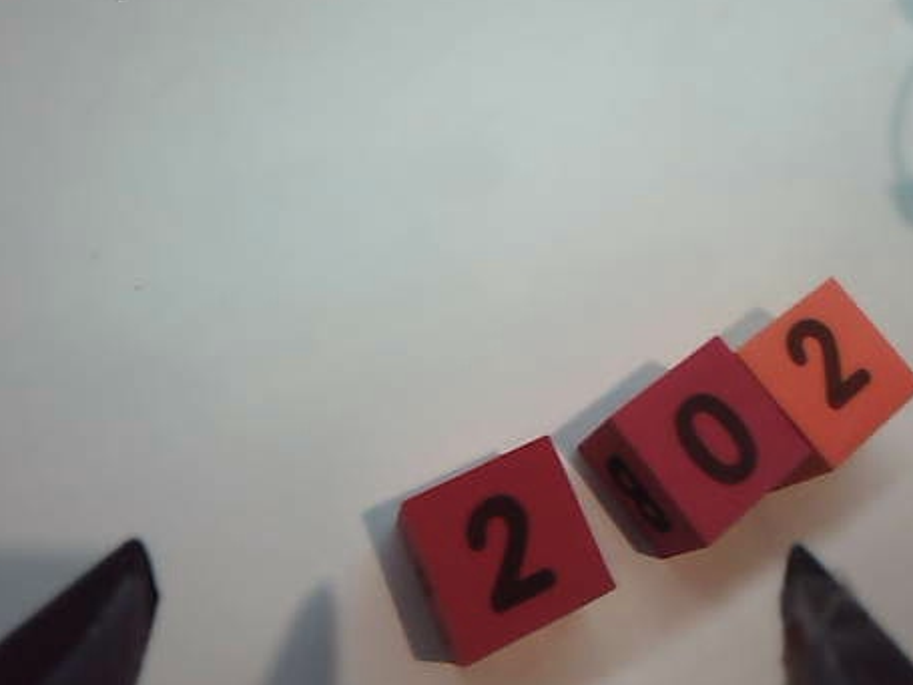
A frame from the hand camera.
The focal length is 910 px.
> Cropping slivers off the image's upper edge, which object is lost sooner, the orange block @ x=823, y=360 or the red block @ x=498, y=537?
the orange block
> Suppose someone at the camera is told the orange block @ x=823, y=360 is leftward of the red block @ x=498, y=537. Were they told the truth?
no
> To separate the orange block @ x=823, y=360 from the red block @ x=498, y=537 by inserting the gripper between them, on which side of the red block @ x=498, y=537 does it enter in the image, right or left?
right
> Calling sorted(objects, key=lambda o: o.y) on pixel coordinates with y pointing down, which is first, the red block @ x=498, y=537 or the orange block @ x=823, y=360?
the orange block
